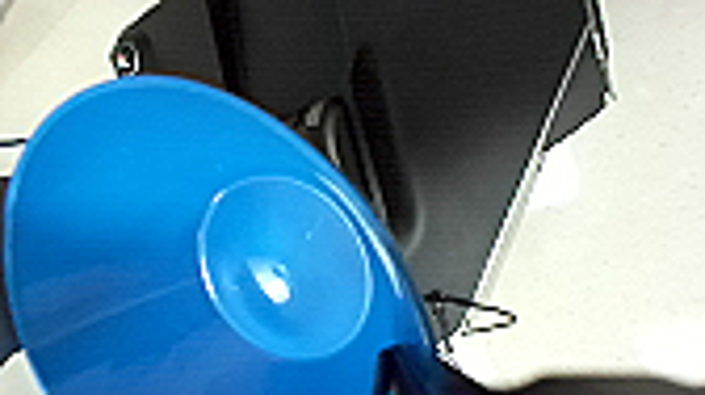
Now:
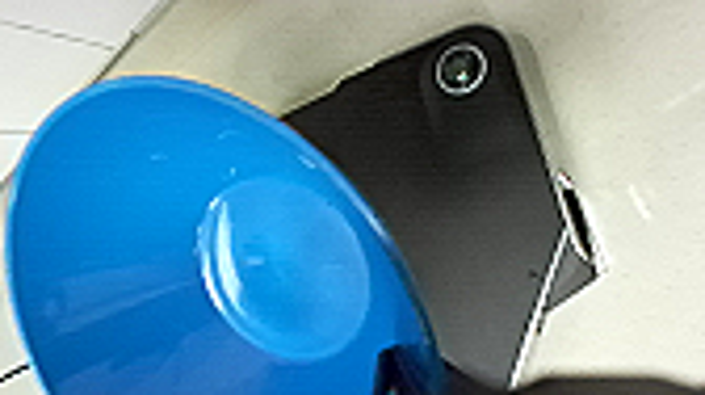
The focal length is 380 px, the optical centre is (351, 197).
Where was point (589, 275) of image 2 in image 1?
[597, 106]
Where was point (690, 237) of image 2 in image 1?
[692, 90]
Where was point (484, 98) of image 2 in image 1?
out of view
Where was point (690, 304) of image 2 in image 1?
[682, 160]
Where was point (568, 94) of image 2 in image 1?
out of view
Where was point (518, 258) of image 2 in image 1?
[530, 67]
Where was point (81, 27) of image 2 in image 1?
out of view
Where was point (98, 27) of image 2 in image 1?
out of view
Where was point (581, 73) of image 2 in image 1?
out of view
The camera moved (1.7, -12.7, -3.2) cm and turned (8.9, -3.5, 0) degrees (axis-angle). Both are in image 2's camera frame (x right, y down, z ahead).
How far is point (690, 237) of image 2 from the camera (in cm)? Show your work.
In image 1: (692, 90)
Lens distortion: small
Corrected for the turn = (692, 90) rotated by (-8.9, 3.5, 0) degrees = (724, 147)
Shift in y = 147 - 237 = -90 px
Pixels from centre = 147 - 197 = -50 px
Depth = (focal length * move down - pixels from centre * move ahead) / shift = (380 * (-12.7) - (-50) * (-3.2)) / (-90) = (-4826 - 160) / (-90) = -4986 / (-90) = 55.4 cm
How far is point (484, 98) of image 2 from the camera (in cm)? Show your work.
In image 1: out of view, so can't triangulate
Depth ~ 40.5 cm
